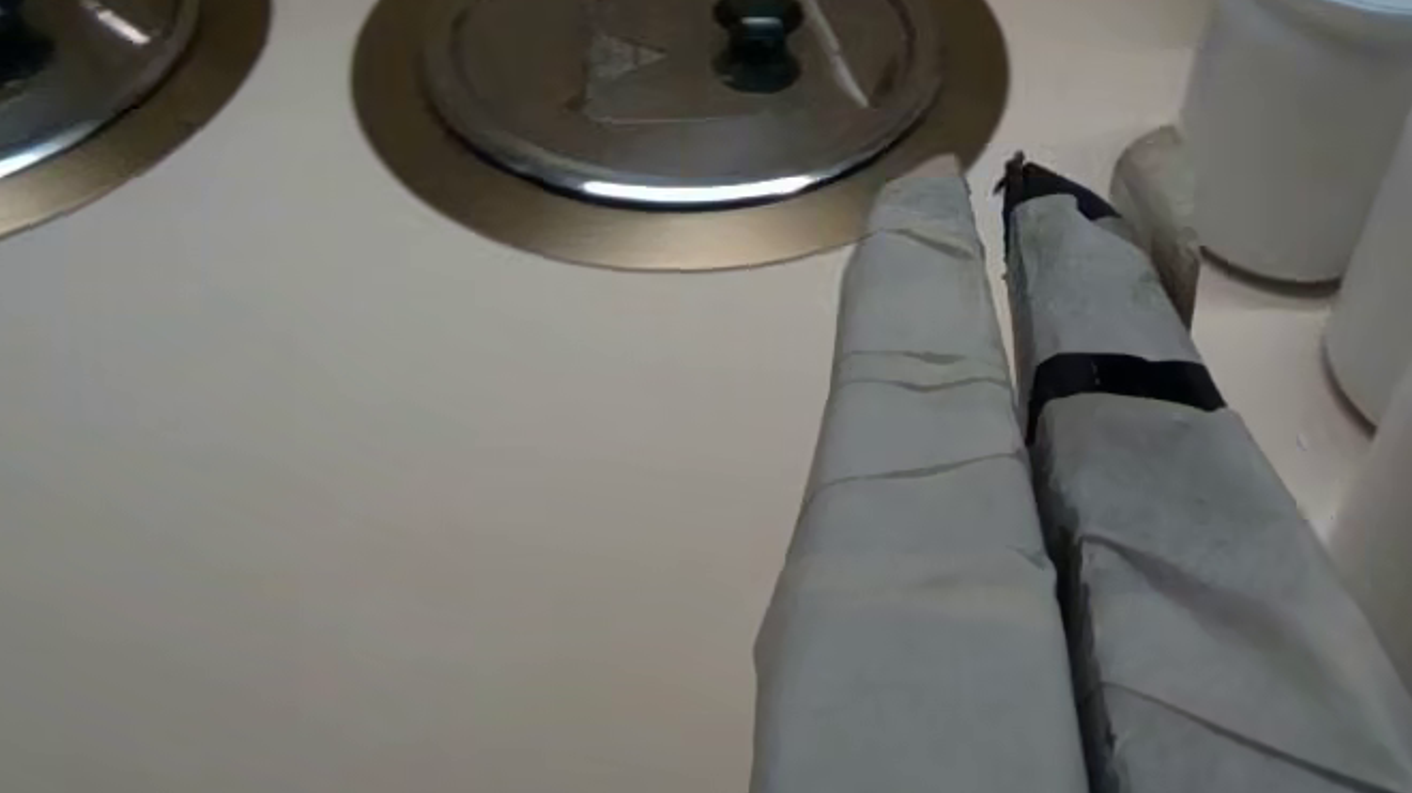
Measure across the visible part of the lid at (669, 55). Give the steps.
Real size ≈ 24.9 cm
Edges: (420, 55), (938, 55)
Size in the image = 938 - 420 = 518 px
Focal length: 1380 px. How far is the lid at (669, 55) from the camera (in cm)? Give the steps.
Distance from the camera = focal length · real size / size in the image = 1380 · 24.9 / 518 = 66.3 cm
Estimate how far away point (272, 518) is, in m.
0.483
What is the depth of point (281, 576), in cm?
46.7
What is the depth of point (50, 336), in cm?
53.0
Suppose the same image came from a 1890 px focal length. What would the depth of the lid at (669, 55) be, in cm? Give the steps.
Distance from the camera = focal length · real size / size in the image = 1890 · 24.9 / 518 = 90.9 cm
